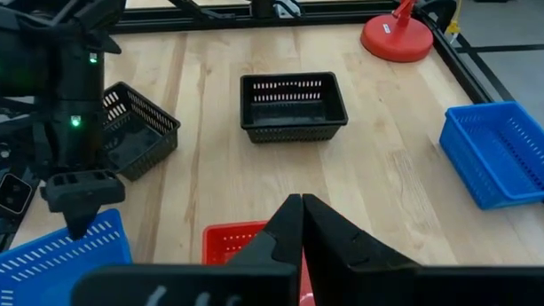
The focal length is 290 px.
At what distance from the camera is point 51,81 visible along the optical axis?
9.54 inches

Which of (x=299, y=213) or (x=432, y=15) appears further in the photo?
(x=432, y=15)

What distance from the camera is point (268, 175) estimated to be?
42.4 cm

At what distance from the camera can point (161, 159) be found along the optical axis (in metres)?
0.432

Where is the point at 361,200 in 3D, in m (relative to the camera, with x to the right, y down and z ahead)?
(0.125, 0.067, 0.400)

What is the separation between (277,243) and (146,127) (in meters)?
0.462

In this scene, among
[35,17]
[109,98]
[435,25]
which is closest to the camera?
[35,17]

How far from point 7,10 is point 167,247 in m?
0.273

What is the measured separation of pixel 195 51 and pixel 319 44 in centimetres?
26.2

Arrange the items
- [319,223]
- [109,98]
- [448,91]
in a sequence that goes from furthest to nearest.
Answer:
[448,91]
[109,98]
[319,223]

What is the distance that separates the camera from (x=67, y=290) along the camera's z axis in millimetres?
328

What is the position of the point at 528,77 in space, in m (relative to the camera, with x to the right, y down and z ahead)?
(1.678, -0.494, 1.878)

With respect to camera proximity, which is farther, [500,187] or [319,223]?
[500,187]

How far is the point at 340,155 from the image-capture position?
445 mm

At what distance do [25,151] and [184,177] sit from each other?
19.4cm

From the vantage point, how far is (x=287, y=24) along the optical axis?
0.654 m

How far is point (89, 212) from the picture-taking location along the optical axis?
9.56 inches

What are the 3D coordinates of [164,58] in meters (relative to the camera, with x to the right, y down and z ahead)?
(-0.218, -0.192, 0.586)

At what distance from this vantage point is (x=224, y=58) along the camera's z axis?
0.588 metres

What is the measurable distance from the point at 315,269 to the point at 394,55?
59.0 centimetres

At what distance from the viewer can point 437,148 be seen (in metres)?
0.455

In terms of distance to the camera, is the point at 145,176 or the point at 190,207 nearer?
the point at 190,207

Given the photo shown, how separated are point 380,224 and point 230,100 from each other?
1.040 feet
